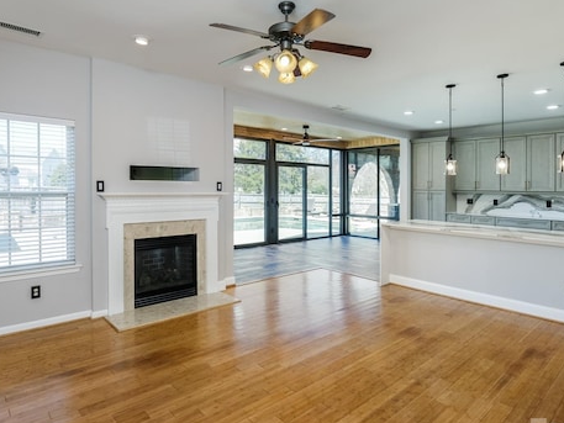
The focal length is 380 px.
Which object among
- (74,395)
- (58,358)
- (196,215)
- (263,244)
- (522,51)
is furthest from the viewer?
(263,244)

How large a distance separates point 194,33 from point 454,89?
12.1ft

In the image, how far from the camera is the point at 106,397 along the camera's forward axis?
2.45 metres

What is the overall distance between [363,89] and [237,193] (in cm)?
416

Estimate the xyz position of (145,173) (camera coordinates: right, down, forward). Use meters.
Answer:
(-1.63, -0.45, 4.44)

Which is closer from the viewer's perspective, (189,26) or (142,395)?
(142,395)

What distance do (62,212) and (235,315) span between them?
213 centimetres

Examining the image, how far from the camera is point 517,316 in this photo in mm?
4231

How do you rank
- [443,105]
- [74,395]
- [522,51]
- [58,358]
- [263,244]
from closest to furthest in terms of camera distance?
[74,395], [58,358], [522,51], [443,105], [263,244]

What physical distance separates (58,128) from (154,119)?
1.04 meters

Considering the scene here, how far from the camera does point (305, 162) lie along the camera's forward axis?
397 inches

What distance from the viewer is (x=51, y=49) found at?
3.69 metres

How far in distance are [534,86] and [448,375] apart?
14.0 ft

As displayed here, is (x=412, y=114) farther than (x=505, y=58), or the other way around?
(x=412, y=114)

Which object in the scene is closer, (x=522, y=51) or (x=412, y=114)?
(x=522, y=51)

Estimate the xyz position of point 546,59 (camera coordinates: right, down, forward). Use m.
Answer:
(2.77, -1.59, 4.21)

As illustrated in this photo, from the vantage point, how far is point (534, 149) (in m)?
7.43

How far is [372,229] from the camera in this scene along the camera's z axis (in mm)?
10663

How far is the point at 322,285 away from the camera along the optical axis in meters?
5.47

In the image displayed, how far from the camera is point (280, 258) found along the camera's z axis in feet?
24.8

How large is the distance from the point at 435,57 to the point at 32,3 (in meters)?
3.69

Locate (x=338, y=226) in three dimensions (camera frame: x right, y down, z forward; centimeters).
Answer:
(164, 45, 1123)

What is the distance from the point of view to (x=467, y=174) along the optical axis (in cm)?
838
